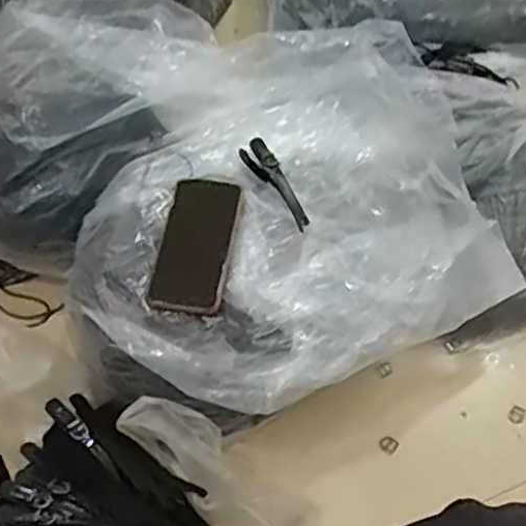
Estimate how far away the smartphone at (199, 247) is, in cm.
74.9
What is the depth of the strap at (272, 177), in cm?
80.0
